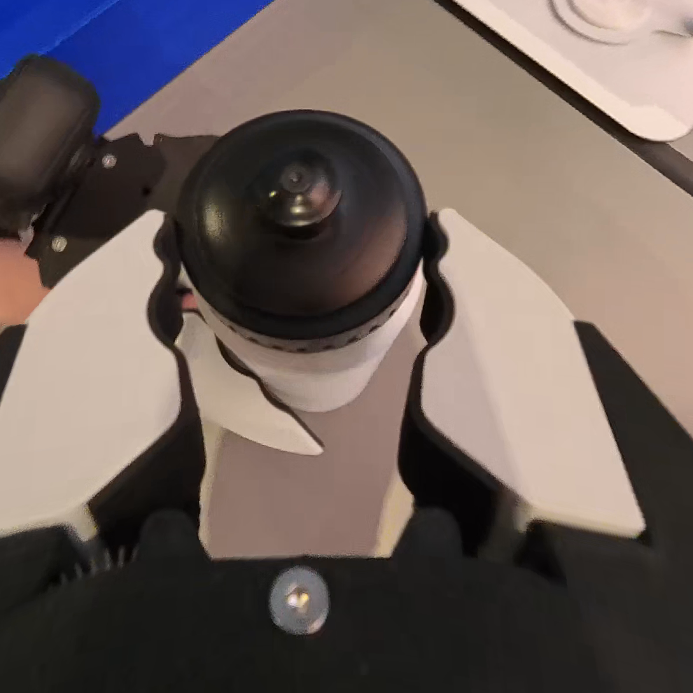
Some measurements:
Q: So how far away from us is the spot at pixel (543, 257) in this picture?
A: Estimated at 35 cm.
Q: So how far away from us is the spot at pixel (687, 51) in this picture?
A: Estimated at 38 cm.
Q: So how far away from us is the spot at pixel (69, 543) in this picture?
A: Estimated at 6 cm.
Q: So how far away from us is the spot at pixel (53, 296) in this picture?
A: Estimated at 9 cm.
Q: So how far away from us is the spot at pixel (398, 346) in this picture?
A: Estimated at 34 cm.
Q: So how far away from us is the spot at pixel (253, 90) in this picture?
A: Estimated at 36 cm.
